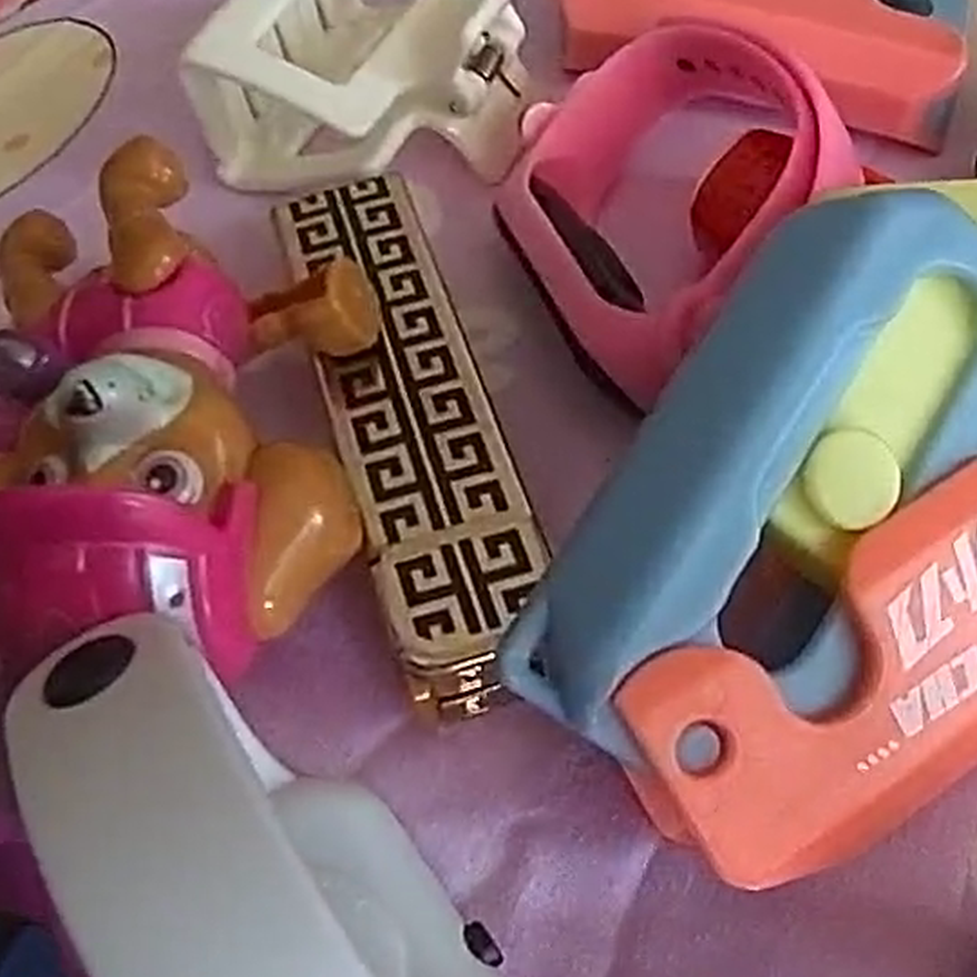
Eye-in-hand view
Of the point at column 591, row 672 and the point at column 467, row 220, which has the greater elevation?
It's the point at column 591, row 672.

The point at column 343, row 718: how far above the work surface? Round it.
It's 0 cm up.

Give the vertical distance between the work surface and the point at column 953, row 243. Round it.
It's 4 cm up.

